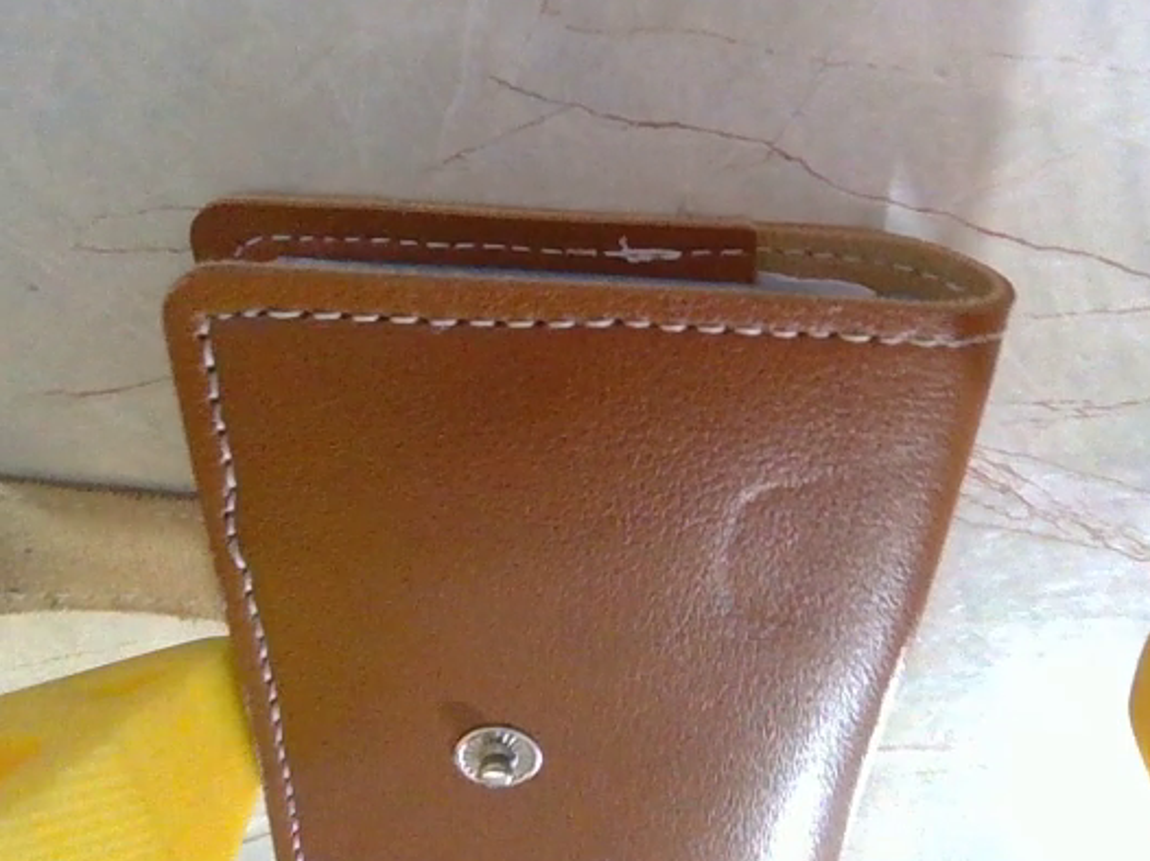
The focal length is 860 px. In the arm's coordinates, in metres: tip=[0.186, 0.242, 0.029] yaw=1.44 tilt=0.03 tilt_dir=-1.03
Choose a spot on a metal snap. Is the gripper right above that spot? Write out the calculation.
Metal snap: at (499, 757)
Spot straight below the gripper: (700, 678)
Gap right in the picture ≈ -0.022 m
Gap up in the picture ≈ -0.008 m
Picture right, in the arm's axes = (cos(yaw), sin(yaw)) = (cos(1.44), sin(1.44)) = (0.130, 0.991)
Picture up, in the arm's axes = (-sin(yaw), cos(yaw)) = (-0.991, 0.130)
Move = gap right × picture right + gap up × picture up = -0.022 × (0.130, 0.991) + (-0.008) × (-0.991, 0.130) = (0.005, -0.023) m
Goal = tip + move = (0.186, 0.242) + (0.005, -0.023) = (0.191, 0.219) m
Length of the move = √(0.005² + (-0.023)²) = 0.024 m
Lined up (within 0.02 m)? 0.024 ≥ 0.02, so no
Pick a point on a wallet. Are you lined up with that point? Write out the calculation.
Wallet: at (589, 484)
Spot straight below the gripper: (700, 678)
Gap right in the picture ≈ -0.010 m
Gap up in the picture ≈ 0.029 m
Picture right, in the arm's axes = (cos(yaw), sin(yaw)) = (cos(1.44), sin(1.44)) = (0.130, 0.991)
Picture up, in the arm's axes = (-sin(yaw), cos(yaw)) = (-0.991, 0.130)
Move = gap right × picture right + gap up × picture up = -0.010 × (0.130, 0.991) + 0.029 × (-0.991, 0.130) = (-0.030, -0.006) m
Goal = tip + move = (0.186, 0.242) + (-0.030, -0.006) = (0.156, 0.236) m
Length of the move = √((-0.030)² + (-0.006)²) = 0.031 m
Lined up (within 0.02 m)? 0.031 ≥ 0.02, so no
